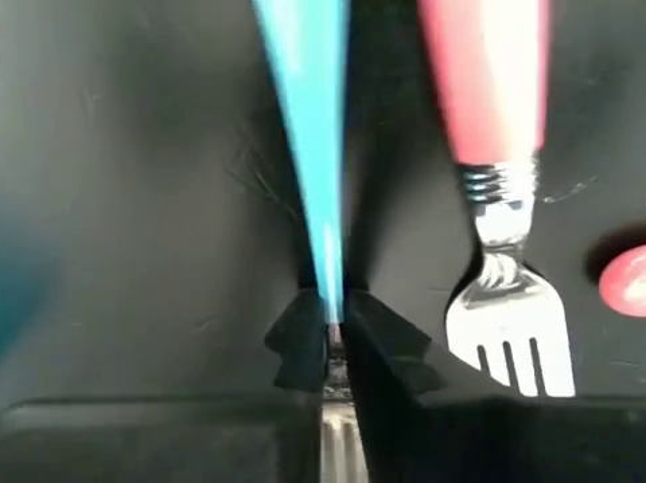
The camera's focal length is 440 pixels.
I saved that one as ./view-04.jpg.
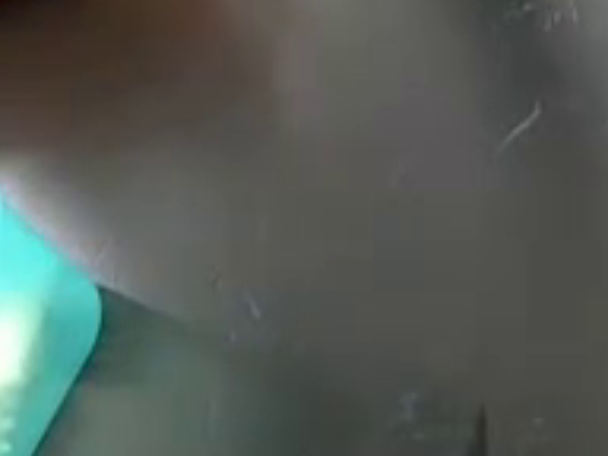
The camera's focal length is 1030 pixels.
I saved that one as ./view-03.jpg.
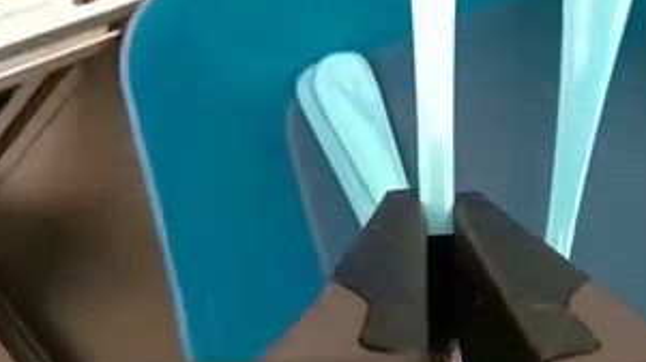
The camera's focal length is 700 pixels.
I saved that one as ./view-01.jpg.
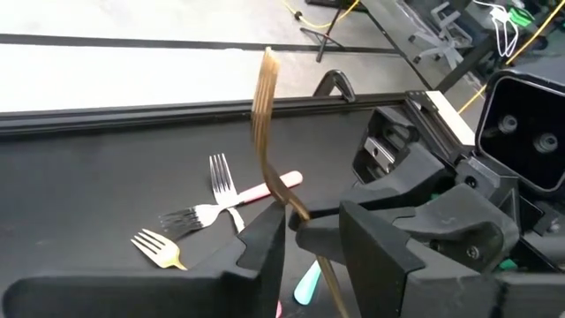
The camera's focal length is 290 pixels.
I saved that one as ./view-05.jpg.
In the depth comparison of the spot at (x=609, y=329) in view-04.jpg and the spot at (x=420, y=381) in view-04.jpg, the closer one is the spot at (x=420, y=381) in view-04.jpg.
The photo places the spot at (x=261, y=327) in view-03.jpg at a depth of 0.262 m.
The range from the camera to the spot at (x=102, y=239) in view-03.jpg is 0.316 m.
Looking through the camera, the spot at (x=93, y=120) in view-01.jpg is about 0.245 m away.
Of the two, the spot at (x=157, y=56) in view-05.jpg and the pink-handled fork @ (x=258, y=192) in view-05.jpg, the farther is the spot at (x=157, y=56) in view-05.jpg.
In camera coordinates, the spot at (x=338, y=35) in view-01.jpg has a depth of 0.198 m.
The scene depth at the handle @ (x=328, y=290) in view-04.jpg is 0.099 m.
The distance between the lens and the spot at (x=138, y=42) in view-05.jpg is 1.595 m.
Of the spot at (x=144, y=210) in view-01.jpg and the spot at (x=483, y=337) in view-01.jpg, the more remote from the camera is the spot at (x=144, y=210) in view-01.jpg.
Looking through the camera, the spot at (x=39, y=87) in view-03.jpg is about 0.382 m away.
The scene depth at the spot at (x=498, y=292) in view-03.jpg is 0.228 m.
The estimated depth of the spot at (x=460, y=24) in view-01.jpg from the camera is 0.200 m.
